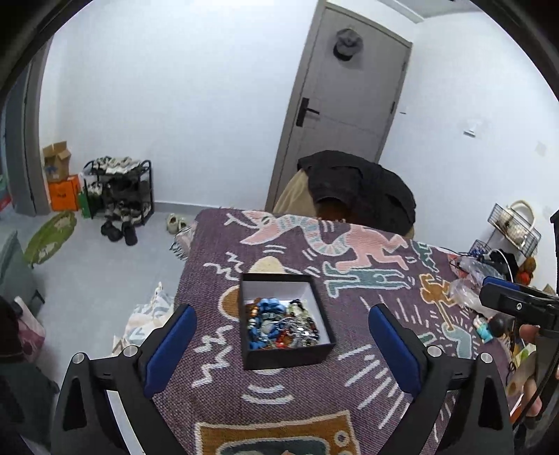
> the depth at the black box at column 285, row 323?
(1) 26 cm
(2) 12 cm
(1) 26 cm
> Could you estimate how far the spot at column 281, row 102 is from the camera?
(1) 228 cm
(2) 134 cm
(2) 134 cm
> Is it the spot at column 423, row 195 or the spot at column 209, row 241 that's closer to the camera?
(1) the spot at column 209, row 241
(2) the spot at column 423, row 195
(1) the spot at column 209, row 241
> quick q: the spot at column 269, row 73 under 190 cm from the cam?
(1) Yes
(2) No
(1) Yes
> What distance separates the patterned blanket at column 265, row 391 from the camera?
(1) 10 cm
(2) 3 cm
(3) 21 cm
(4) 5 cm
(3) 21 cm
